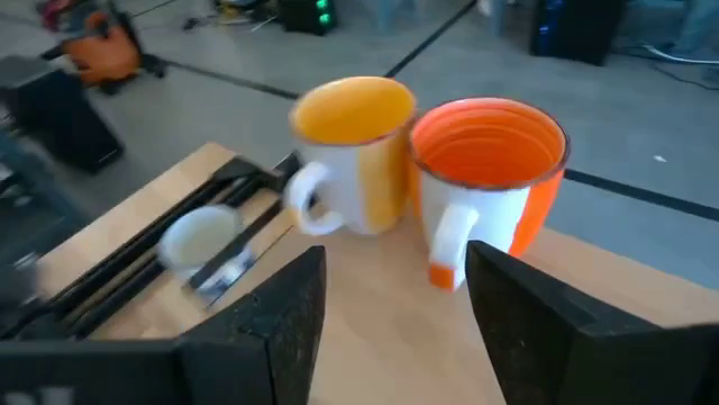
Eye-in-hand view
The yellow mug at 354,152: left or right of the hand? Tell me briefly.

Going by the photo, left.

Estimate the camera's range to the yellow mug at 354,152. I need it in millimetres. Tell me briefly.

Roughly 234 mm from the viewpoint.

